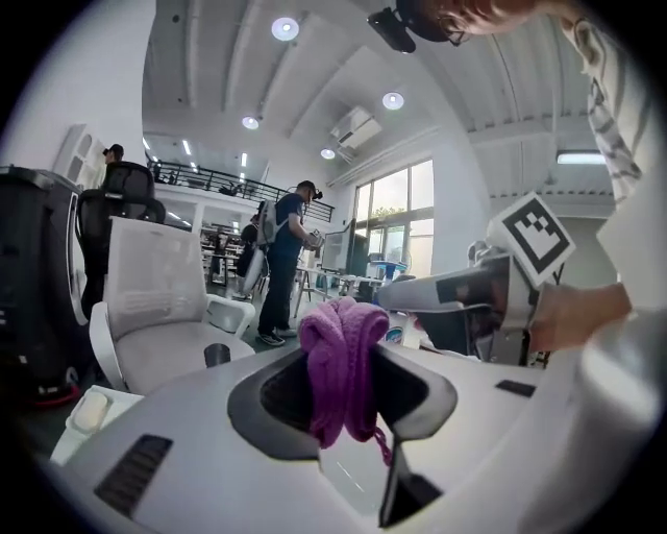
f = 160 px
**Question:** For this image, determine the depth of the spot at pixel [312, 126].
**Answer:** 439 cm

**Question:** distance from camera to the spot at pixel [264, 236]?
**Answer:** 126 cm

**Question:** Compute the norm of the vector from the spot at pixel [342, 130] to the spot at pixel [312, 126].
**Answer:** 141 cm

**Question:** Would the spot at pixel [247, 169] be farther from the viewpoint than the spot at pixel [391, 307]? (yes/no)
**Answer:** yes

